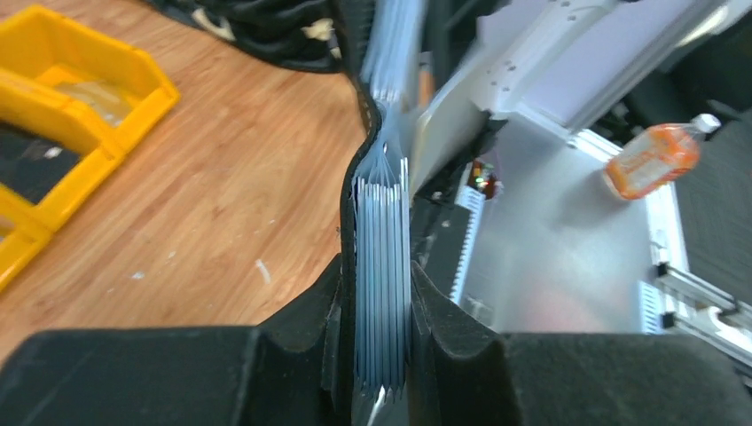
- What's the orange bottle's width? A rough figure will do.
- about 109 millimeters
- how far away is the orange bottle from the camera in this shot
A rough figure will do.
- about 718 millimeters
